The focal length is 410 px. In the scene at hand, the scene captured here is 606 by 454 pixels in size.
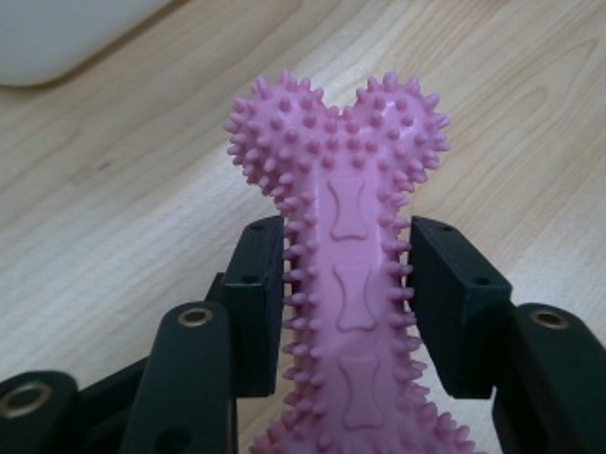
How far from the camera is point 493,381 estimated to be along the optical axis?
2.97 inches

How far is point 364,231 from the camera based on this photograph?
0.086 meters

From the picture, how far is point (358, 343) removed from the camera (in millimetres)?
79

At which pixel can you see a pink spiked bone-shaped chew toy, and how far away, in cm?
(351, 275), 8.4 cm

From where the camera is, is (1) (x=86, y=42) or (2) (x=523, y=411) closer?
(2) (x=523, y=411)

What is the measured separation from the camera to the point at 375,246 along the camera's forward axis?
0.086 m

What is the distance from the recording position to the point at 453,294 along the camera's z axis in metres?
0.076

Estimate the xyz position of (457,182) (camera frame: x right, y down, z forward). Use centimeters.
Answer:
(7.1, -2.1, 18.9)

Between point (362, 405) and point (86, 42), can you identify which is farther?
point (86, 42)

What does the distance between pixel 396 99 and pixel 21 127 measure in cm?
16.9

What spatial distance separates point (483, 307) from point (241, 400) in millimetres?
111

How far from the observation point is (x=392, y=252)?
0.289 ft

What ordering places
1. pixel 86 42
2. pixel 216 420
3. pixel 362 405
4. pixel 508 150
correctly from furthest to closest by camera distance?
pixel 508 150 > pixel 86 42 > pixel 362 405 > pixel 216 420

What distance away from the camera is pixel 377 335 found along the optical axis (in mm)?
80

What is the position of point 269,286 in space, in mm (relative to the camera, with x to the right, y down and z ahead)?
(-6, 11, 78)

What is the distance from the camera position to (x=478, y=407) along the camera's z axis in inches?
6.32

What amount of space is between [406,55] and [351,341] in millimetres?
176

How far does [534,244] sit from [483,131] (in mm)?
59
